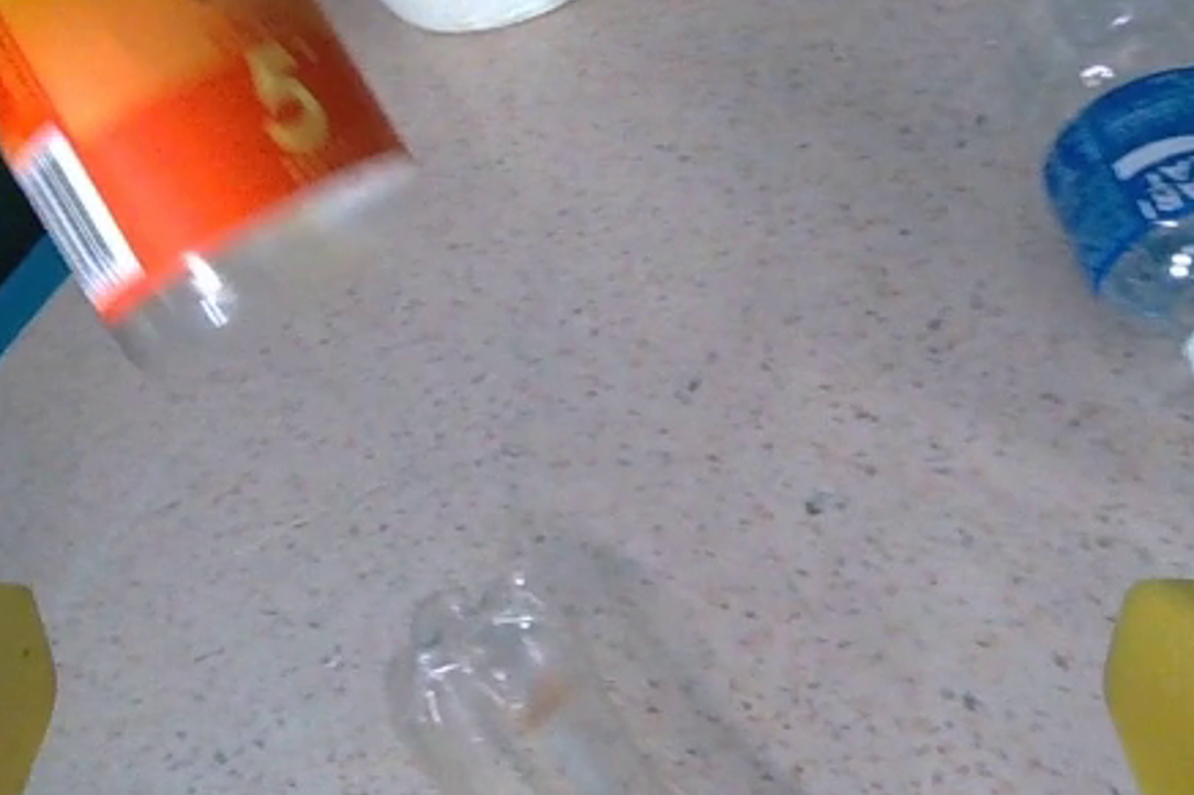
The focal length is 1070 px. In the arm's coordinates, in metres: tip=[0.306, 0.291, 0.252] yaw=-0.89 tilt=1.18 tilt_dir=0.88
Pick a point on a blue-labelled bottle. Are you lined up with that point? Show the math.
Blue-labelled bottle: at (1181, 203)
Spot straight below the gripper: below the image
Offset right in the image ≈ 0.091 m
Offset up in the image ≈ 0.149 m
Image right, in the arm's axes = (cos(yaw), sin(yaw)) = (cos(-0.89), sin(-0.89)) = (0.629, -0.777)
Image up, in the arm's axes = (-sin(yaw), cos(yaw)) = (0.777, 0.629)
Move = offset right × image right + offset up × image up = 0.091 × (0.629, -0.777) + 0.149 × (0.777, 0.629) = (0.173, 0.023) m
Goal = tip + move = (0.306, 0.291) + (0.173, 0.023) = (0.479, 0.314) m
Distance to move = √(0.173² + 0.023²) = 0.175 m
Lined up (within 0.02 m)? 0.175 ≥ 0.02, so no
